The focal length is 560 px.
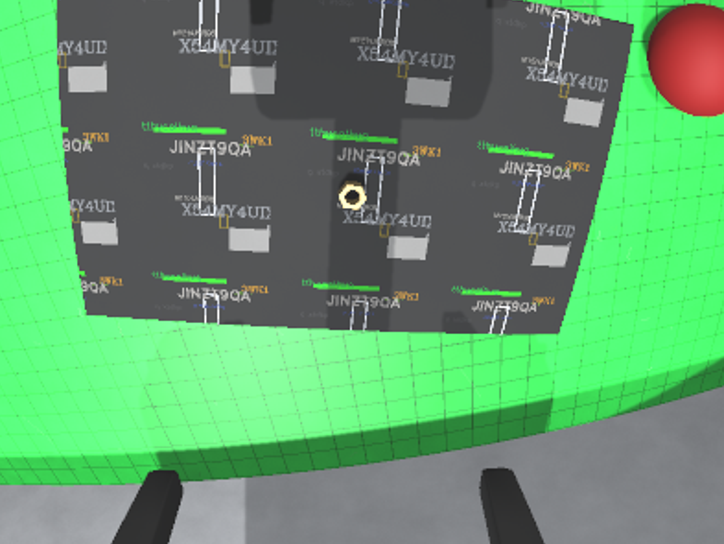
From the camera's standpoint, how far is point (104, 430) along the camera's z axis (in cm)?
34.8

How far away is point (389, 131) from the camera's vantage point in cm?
21.0

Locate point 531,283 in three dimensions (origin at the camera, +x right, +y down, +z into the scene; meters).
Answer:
(0.078, 0.005, 0.248)

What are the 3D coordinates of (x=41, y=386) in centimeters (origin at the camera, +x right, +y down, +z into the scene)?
(-21.4, 7.7, 32.7)

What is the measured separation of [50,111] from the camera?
24.4cm

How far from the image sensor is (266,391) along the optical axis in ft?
1.106

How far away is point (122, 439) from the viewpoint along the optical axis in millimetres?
352

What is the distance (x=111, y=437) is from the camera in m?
0.351

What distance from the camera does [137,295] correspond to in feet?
0.778

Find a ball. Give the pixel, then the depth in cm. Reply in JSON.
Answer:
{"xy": [700, 59], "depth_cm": 20.4}

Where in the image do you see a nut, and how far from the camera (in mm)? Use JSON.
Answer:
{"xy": [352, 201], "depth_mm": 221}

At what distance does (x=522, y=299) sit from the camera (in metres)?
0.252

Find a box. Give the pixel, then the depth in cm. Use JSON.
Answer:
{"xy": [314, 104], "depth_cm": 20.3}
